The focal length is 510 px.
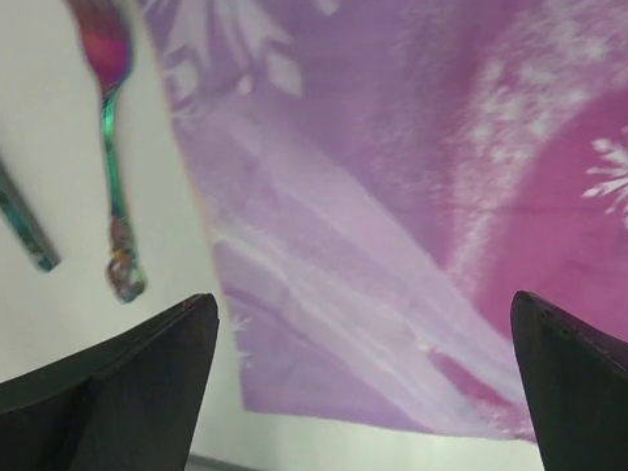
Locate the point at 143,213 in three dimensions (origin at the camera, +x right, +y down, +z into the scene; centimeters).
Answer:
(-9.4, -1.2, 29.1)

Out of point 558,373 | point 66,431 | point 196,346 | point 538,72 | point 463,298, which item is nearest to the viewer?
point 66,431

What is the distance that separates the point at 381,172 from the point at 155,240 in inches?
5.64

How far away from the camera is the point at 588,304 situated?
0.722ft

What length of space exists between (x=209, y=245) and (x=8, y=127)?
0.126 meters

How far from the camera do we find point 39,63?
10.26 inches

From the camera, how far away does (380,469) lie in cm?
34.7

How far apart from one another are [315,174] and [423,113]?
2.34 inches

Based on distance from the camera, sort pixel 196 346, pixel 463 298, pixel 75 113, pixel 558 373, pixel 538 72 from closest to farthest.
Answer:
pixel 558 373 → pixel 196 346 → pixel 538 72 → pixel 463 298 → pixel 75 113

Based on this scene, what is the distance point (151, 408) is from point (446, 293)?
0.172 meters

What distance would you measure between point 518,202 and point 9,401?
18.9 centimetres

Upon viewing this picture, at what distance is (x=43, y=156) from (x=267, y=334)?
6.26 inches

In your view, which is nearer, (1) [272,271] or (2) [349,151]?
(2) [349,151]

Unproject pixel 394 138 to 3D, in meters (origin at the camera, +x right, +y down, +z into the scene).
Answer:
(0.034, -0.041, 0.216)

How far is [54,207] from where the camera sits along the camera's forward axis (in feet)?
1.022

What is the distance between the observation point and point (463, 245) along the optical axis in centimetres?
23.0

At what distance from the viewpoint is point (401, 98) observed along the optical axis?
206mm

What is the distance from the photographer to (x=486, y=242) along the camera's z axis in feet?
0.740

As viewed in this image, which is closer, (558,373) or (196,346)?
(558,373)

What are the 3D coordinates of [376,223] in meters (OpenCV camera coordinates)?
(0.030, -0.006, 0.242)

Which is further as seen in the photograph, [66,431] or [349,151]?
[349,151]

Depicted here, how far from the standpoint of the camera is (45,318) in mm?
379

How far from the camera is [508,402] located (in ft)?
0.883
